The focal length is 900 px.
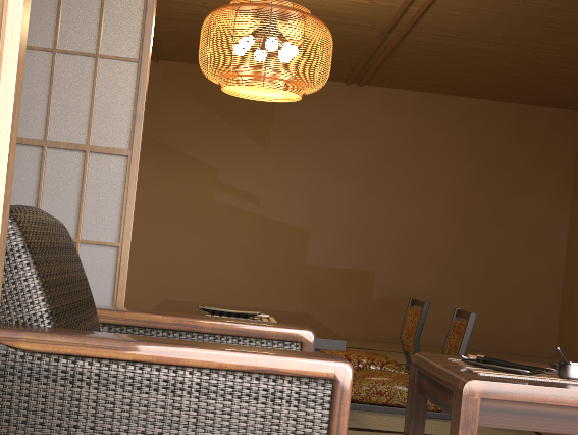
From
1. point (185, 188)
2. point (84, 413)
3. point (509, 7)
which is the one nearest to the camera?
point (84, 413)

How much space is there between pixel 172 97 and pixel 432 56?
8.75 feet

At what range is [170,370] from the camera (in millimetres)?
1729

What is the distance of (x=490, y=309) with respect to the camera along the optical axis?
8979mm

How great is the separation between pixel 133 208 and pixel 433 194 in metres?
6.40

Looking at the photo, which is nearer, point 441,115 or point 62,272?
point 62,272

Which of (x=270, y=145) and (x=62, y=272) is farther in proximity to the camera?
(x=270, y=145)

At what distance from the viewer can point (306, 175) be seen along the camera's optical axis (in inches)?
351

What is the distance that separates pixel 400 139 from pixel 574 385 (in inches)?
280

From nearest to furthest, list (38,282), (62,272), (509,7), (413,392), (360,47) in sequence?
(38,282), (62,272), (413,392), (509,7), (360,47)

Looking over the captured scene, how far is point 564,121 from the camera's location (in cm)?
911

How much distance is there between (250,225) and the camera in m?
8.85

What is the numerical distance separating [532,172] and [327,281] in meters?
2.34

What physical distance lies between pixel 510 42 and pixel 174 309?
3.36 metres

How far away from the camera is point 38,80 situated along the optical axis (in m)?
3.02

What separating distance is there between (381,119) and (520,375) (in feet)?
23.1

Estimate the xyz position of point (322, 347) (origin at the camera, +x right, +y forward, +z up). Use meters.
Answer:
(0.16, 4.26, -0.62)

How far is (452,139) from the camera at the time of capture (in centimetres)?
902

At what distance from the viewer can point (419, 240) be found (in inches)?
353

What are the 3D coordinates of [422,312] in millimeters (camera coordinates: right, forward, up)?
(832, 5595, -594)

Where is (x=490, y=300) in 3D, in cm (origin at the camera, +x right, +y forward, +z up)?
(202, 899, -83)

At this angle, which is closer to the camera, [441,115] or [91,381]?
[91,381]

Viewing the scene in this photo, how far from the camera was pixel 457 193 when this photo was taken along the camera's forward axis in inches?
355
